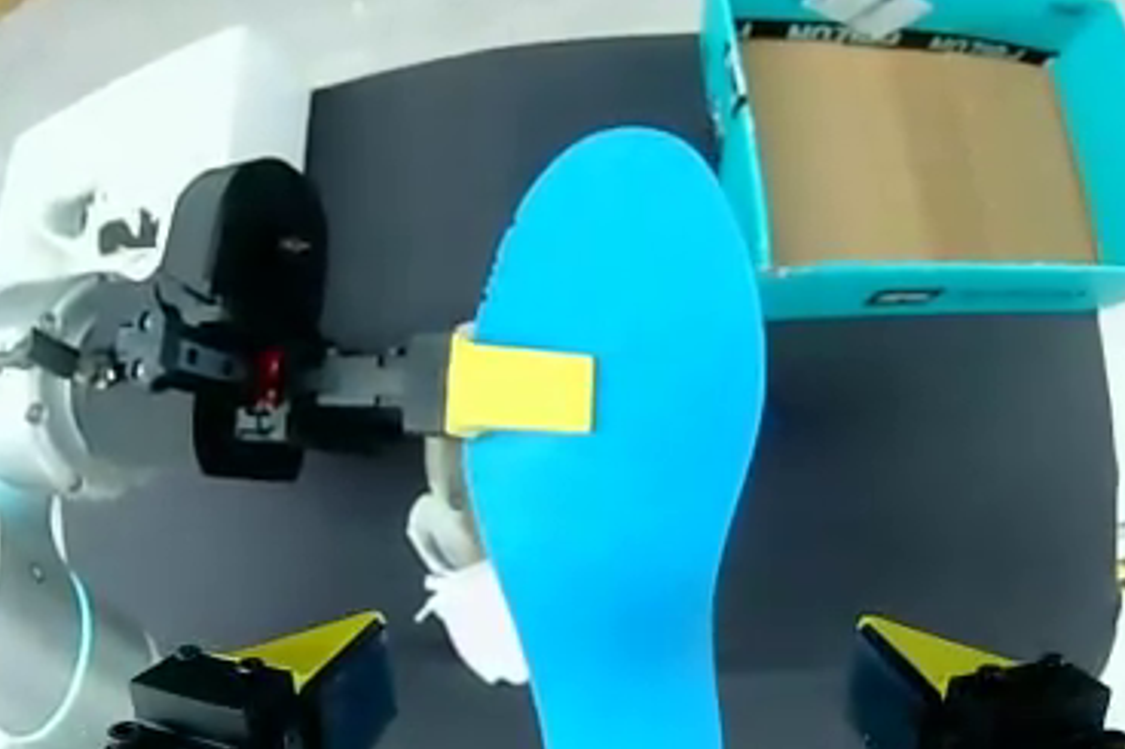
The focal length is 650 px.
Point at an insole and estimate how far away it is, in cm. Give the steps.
Location: (622, 539)
Edge pixels: (469, 502), (738, 502)
Span in pixels = 738 - 469 = 269 px
True span ≈ 7.8 cm
Distance from the camera = focal length × true span / span in pixels = 650 × 7.8 / 269 = 18.8 cm
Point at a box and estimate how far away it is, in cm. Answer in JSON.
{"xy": [943, 139], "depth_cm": 53.9}
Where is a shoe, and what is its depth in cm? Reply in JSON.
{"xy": [463, 600], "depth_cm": 47.1}
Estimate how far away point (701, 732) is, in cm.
18.7
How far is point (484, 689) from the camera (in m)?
0.531
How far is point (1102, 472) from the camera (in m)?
0.516
